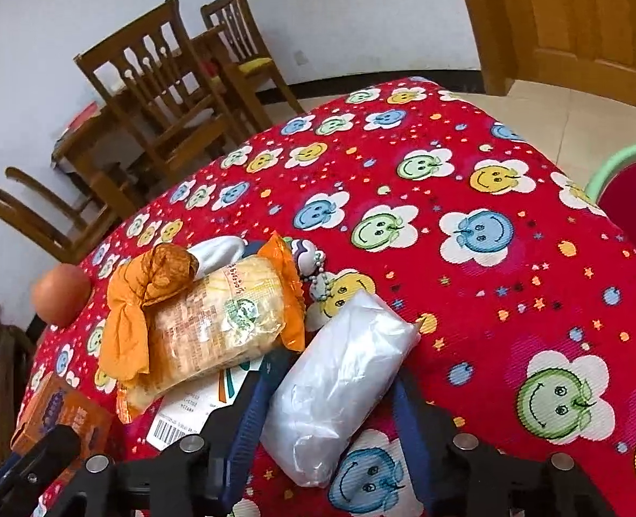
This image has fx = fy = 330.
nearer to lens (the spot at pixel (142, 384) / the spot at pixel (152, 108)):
The spot at pixel (142, 384)
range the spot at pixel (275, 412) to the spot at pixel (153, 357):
58 millimetres
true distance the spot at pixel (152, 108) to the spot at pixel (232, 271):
1123 millimetres
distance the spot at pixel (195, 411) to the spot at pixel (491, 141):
228 millimetres
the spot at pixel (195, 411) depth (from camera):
124 millimetres
